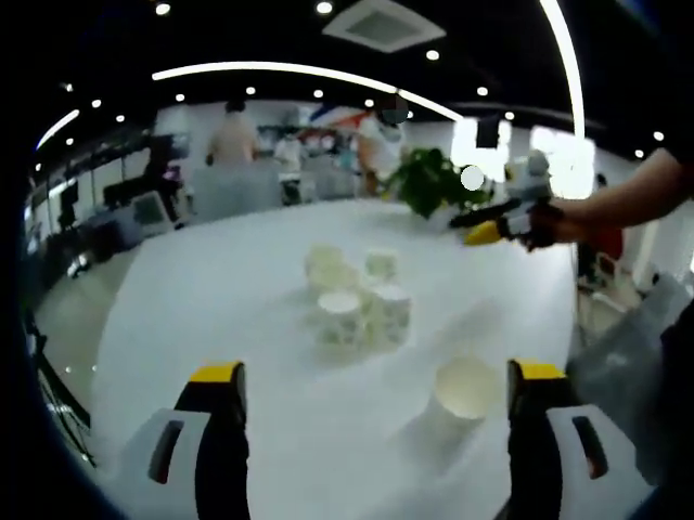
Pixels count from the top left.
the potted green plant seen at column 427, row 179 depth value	28.1 inches
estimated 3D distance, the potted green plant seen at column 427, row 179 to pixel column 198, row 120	195.3 inches
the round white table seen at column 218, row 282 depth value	17.0 inches
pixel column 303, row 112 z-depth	164.5 inches
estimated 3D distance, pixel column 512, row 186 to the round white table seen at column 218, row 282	23.5 inches
